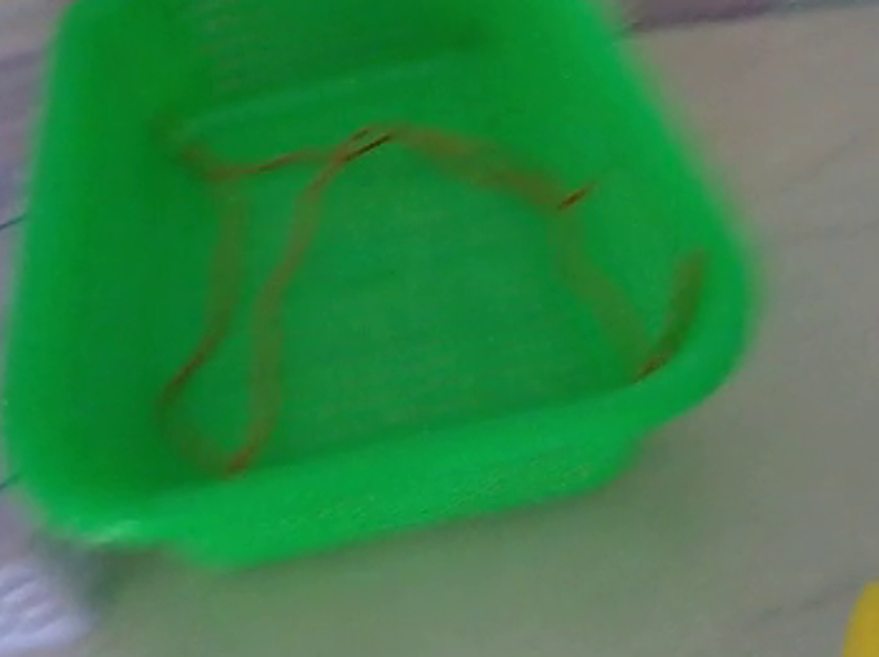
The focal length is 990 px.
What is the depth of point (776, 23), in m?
0.565
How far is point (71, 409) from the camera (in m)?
0.370
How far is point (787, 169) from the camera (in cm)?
48.3
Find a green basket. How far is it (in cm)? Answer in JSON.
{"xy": [376, 227], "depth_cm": 50.0}
